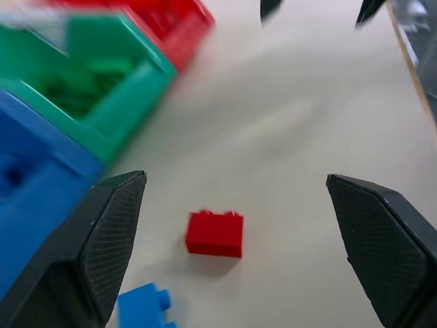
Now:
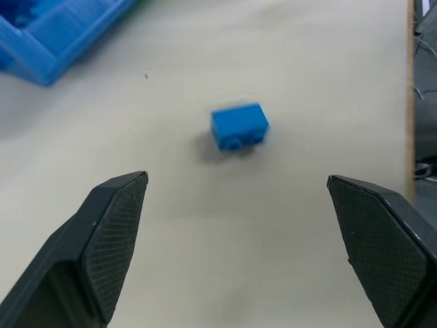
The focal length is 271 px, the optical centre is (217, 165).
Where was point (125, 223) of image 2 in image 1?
on the gripper
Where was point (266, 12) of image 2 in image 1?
[241, 171]
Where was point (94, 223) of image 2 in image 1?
on the gripper
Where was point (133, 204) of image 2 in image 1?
on the gripper
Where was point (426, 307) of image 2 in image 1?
on the gripper
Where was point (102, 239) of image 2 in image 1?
on the gripper
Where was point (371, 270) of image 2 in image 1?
on the gripper
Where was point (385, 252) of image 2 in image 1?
on the gripper
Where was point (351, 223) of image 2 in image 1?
on the gripper
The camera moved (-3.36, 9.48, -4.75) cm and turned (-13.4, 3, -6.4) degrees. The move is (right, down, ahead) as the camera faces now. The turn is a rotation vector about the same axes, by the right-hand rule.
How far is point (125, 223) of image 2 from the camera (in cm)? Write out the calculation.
Match in image 1: it moves with the camera, so can't triangulate
Depth by eye ≈ 7.8 cm
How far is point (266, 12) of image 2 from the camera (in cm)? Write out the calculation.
Match in image 1: (241, 171)
Lens distortion: small
With the camera's turn undone = (241, 171) rotated by (13.4, -3, 6.4) degrees = (230, 109)
Disparity in y = 109 - 12 = 97 px
Pixels from centre = 109 - 165 = -56 px
Depth = (focal length * move down - pixels from centre * move ahead) / disparity = (271 * 9.48 - (-56) * (-4.75)) / 97 = (2569.08 - 266) / 97 = 2303.08 / 97 = 23.7 cm
